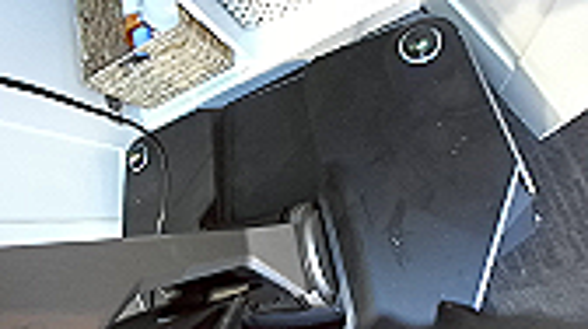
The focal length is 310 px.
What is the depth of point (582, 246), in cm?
54.2
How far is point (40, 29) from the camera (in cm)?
71.0
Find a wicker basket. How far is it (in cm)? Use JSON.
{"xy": [190, 57], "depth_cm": 71.8}
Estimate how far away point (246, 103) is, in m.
0.60
